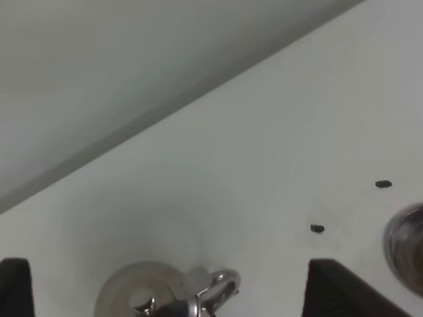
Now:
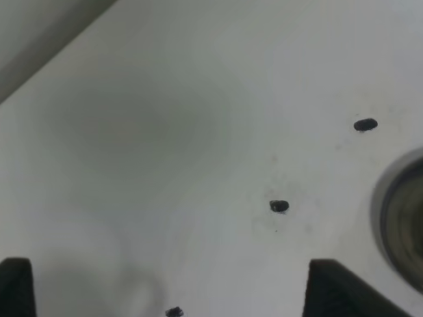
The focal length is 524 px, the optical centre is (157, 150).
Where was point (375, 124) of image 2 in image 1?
[390, 184]
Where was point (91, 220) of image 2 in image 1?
[177, 221]
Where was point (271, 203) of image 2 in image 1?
[311, 226]
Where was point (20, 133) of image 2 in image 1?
[134, 161]
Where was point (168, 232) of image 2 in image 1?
[233, 236]
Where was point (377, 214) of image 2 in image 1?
[388, 241]
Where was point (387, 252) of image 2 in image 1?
[394, 267]
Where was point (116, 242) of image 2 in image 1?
[194, 238]
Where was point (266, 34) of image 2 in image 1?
[317, 120]
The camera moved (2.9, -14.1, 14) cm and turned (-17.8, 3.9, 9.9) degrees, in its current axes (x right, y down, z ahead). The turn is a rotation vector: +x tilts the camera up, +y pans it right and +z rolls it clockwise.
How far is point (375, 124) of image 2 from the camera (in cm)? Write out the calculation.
Match in image 1: (390, 184)
Lens distortion: small
Corrected for the turn = (390, 184) rotated by (17.8, -3.9, -9.9) degrees = (345, -18)
Parallax in y = -18 - 124 = -142 px
Pixels from centre = -18 - 150 = -168 px
Depth = (focal length * move down - pixels from centre * move ahead) / parallax = (524 * (-14.1) - (-168) * 14) / (-142) = (-7388.4 - (-2352)) / (-142) = -5036.4 / (-142) = 35.5 cm
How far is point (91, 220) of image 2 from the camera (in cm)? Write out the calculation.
Match in image 1: (177, 221)
Lens distortion: small
Corrected for the turn = (177, 221) rotated by (17.8, -3.9, -9.9) degrees = (139, 56)
Parallax in y = 56 - 220 = -164 px
Pixels from centre = 56 - 150 = -94 px
Depth = (focal length * move down - pixels from centre * move ahead) / parallax = (524 * (-14.1) - (-94) * 14) / (-164) = (-7388.4 - (-1316)) / (-164) = -6072.4 / (-164) = 37.0 cm
